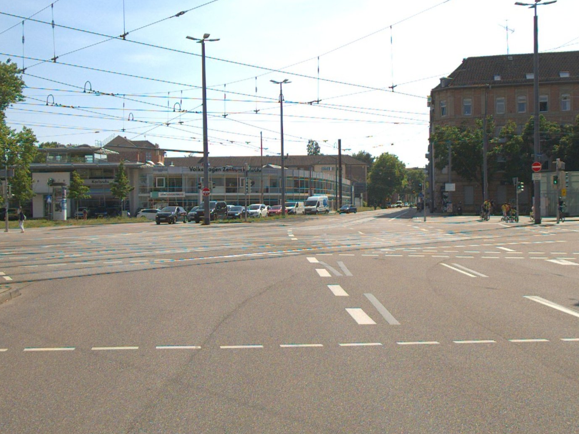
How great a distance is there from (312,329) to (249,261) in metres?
9.29

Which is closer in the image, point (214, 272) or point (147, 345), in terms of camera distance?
point (147, 345)

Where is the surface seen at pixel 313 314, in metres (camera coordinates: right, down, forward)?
(0.35, 1.36, 9.93)

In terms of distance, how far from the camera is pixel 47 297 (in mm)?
11374

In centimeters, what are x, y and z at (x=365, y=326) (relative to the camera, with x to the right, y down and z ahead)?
(101, 139, 909)

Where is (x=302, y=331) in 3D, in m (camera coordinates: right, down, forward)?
(0.17, 1.41, 8.76)

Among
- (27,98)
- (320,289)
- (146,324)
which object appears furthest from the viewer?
(27,98)

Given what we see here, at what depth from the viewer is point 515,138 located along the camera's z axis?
76652mm

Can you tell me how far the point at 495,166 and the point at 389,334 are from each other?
246 ft

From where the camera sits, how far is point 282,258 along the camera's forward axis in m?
19.0

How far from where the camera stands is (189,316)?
9.76 metres

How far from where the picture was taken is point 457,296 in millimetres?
12122

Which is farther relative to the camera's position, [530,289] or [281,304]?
[530,289]

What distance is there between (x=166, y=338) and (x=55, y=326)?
1.82m

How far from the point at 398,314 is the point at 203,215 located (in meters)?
49.6

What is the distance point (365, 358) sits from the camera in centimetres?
715

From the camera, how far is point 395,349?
24.7ft

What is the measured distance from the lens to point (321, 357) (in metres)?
7.14

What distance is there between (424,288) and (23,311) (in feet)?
23.8

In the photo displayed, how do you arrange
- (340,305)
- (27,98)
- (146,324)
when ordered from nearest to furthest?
(146,324)
(340,305)
(27,98)

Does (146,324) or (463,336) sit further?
(146,324)

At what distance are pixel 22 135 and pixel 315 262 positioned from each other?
6401 centimetres

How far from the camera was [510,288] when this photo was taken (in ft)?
43.2
